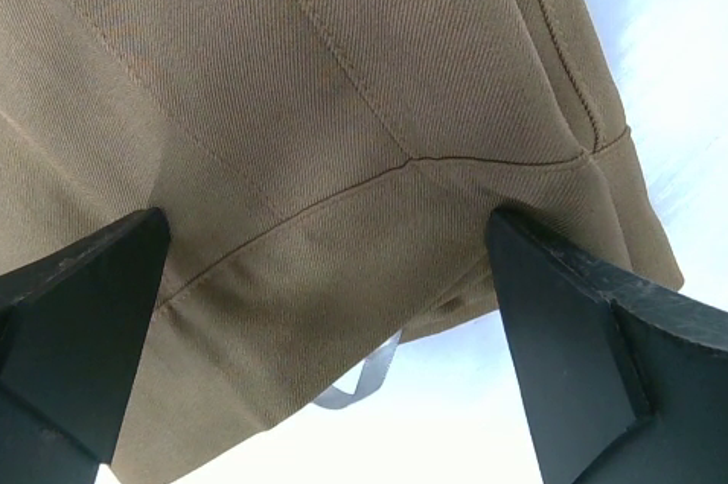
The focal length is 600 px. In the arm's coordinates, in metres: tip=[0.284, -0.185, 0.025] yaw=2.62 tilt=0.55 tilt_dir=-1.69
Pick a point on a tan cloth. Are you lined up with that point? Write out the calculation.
Tan cloth: pixel (277, 14)
Going straight down, the gripper lands at: (325, 221)
Gap right in the picture ≈ -0.005 m
Gap up in the picture ≈ 0.053 m
Picture right, in the arm's axes = (cos(yaw), sin(yaw)) = (cos(2.62), sin(2.62)) = (-0.867, 0.498)
Picture up, in the arm's axes = (-sin(yaw), cos(yaw)) = (-0.498, -0.867)
Move = gap right * picture right + gap up * picture up = -0.005 * (-0.867, 0.498) + 0.053 * (-0.498, -0.867) = (-0.022, -0.048) m
New position = tip + move = (0.284, -0.185) + (-0.022, -0.048) = (0.262, -0.233) m
Distance to move = sqrt((-0.022)^2 + (-0.048)^2) = 0.053 m
Lined up (within 0.02 m)? 0.053 >= 0.02, so no
